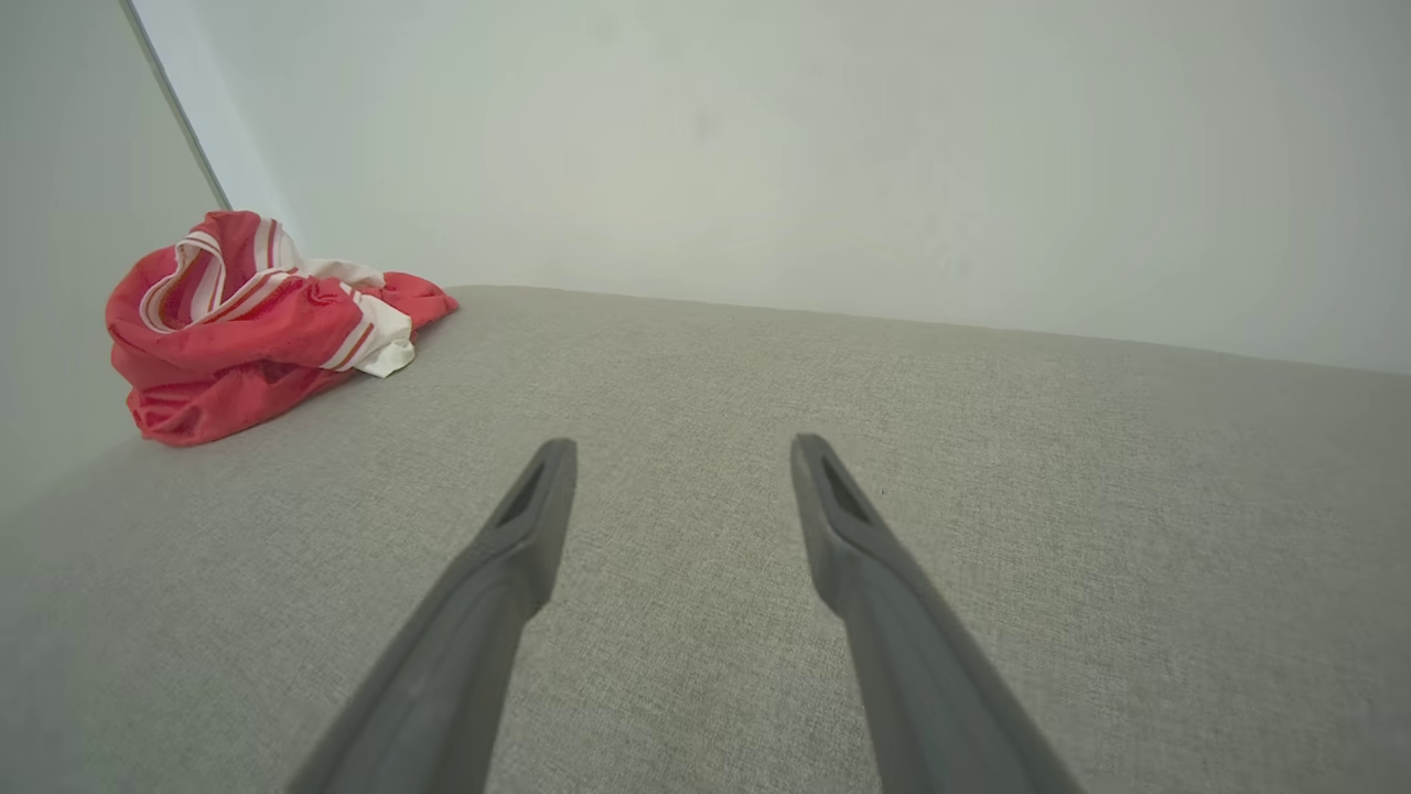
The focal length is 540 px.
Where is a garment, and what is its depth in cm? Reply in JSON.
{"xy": [232, 343], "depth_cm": 33.6}
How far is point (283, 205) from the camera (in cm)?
93.5
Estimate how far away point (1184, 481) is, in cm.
22.3
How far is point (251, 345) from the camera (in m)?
0.339
